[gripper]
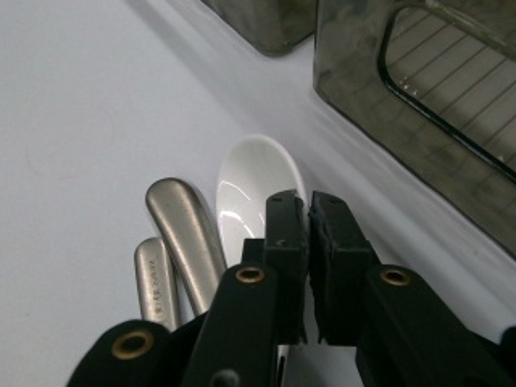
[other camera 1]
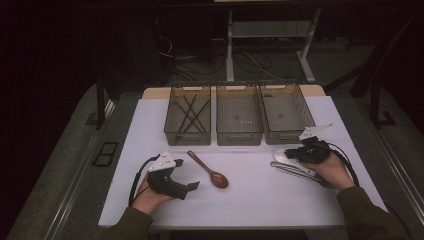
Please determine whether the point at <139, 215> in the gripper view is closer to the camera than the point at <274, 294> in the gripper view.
No
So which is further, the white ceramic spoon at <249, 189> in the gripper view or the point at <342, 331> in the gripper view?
The white ceramic spoon at <249, 189> in the gripper view
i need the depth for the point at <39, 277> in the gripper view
Around 127 mm
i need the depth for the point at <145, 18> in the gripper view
Around 183 mm
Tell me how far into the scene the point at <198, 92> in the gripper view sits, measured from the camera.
Around 157 mm
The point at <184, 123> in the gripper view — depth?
Around 151 mm
